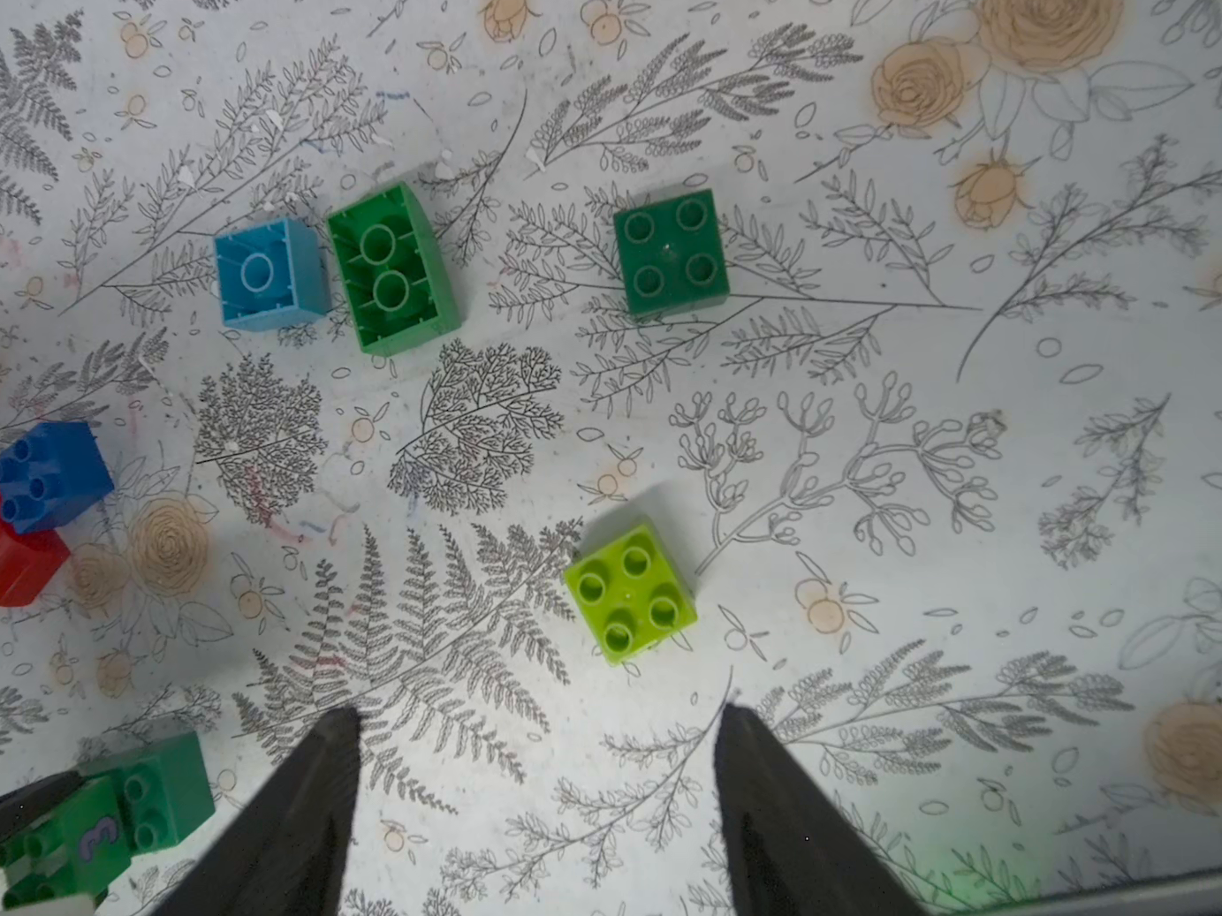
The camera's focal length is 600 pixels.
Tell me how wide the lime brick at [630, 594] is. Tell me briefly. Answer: Looks like 32mm.
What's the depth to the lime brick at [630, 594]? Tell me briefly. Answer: Roughly 187mm from the viewpoint.
